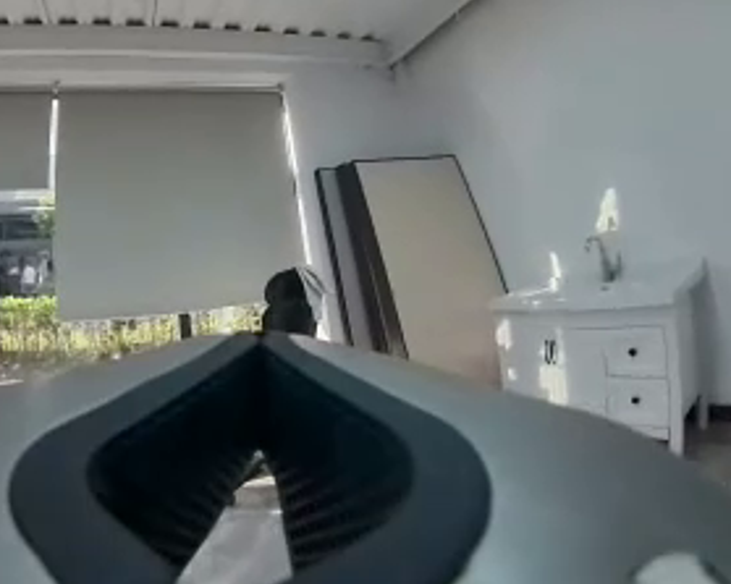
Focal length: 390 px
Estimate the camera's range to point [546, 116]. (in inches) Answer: around 91.0 in
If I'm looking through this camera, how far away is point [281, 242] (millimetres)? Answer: around 2940 mm
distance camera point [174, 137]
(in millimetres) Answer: around 2468 mm
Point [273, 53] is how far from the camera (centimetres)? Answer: around 255.8 cm
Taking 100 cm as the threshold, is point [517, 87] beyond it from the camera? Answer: yes
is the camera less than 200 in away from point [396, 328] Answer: yes
